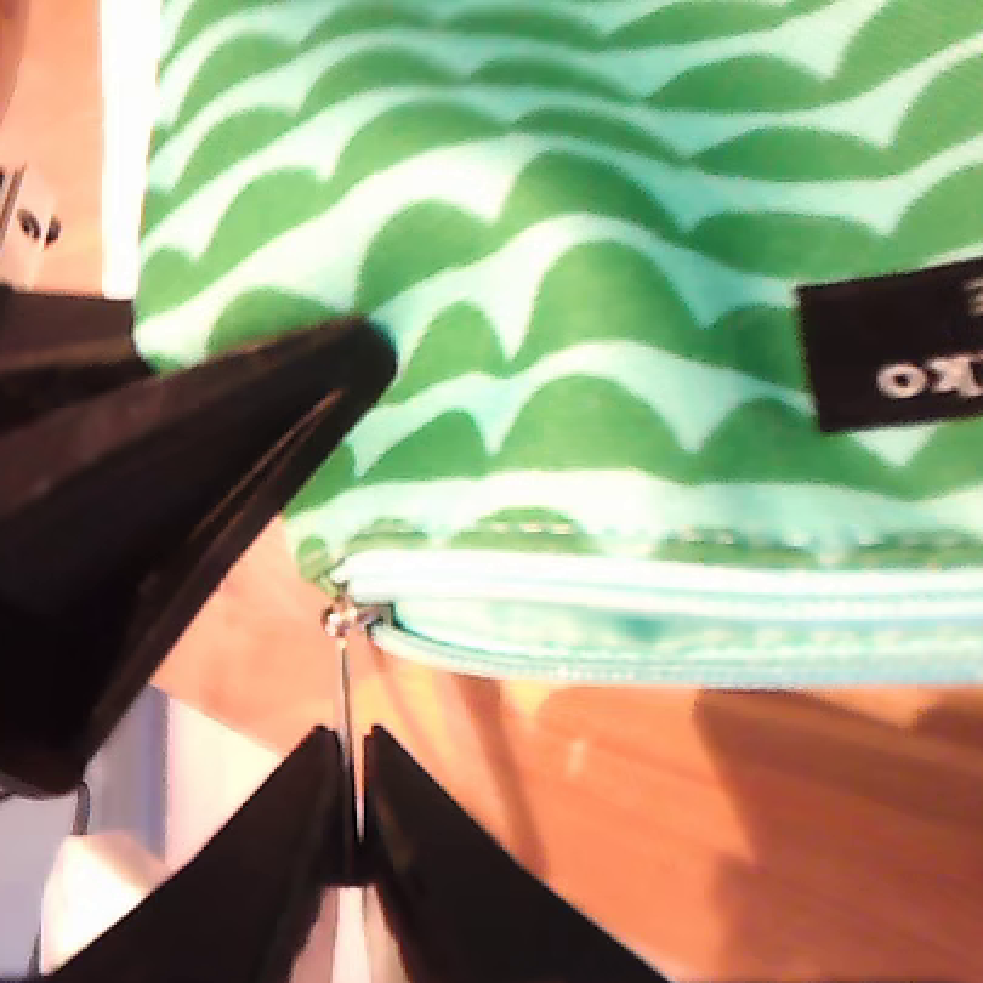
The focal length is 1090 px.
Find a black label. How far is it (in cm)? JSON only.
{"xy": [947, 350], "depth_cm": 12.3}
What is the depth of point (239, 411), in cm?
14.5
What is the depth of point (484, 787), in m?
0.24
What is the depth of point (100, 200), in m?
0.45
